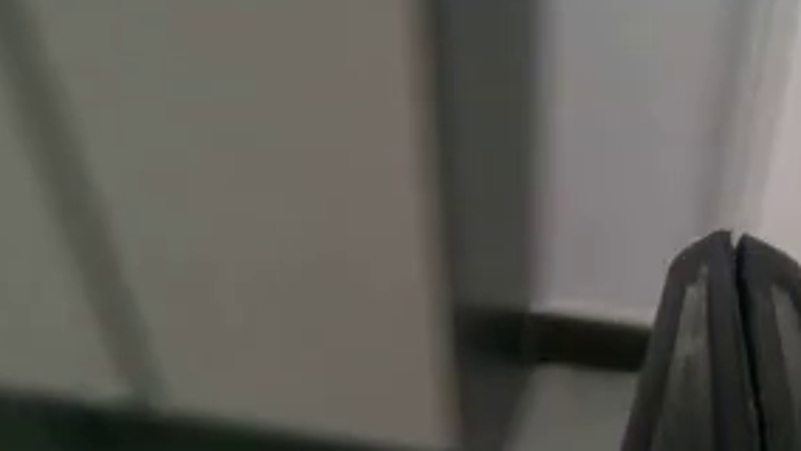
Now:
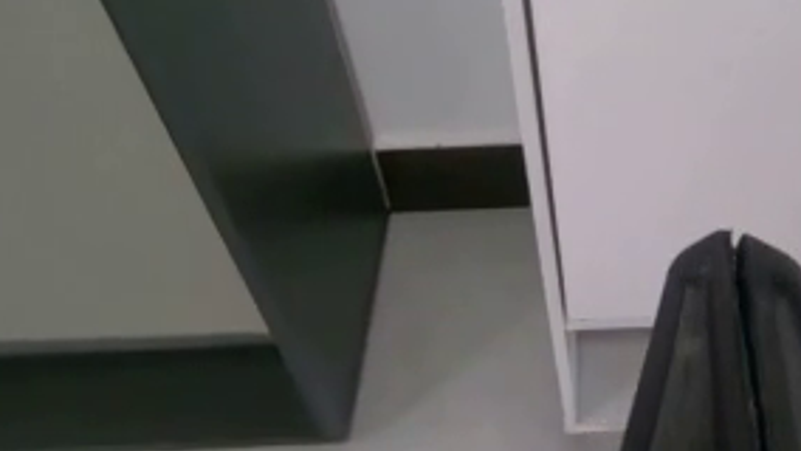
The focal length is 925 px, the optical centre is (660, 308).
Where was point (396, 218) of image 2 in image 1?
[544, 368]
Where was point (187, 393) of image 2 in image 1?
out of view
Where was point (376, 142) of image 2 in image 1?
[535, 305]
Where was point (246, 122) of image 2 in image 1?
[479, 285]
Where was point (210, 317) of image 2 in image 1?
[409, 431]
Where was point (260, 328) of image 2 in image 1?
[444, 447]
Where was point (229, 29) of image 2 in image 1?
[485, 213]
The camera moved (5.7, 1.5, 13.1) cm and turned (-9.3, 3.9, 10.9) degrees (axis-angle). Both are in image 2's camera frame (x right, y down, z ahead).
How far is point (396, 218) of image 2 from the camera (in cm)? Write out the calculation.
Match in image 1: (544, 368)
Lens distortion: small
With the camera's turn undone = (544, 368) rotated by (9.3, -3.9, -10.9) degrees = (479, 245)
Parallax in x = 479 - 396 = 83 px
Pixels from centre = 479 - 660 = -181 px
Depth = (focal length * move right - pixels from centre * move ahead) / parallax = (925 * 5.7 - (-181) * 13.1) / 83 = (5272.5 - (-2371.1)) / 83 = 7643.6 / 83 = 92.1 cm
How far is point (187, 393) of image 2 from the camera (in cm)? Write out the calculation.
Match in image 1: out of view, so can't triangulate
Estimated depth ~ 73.7 cm
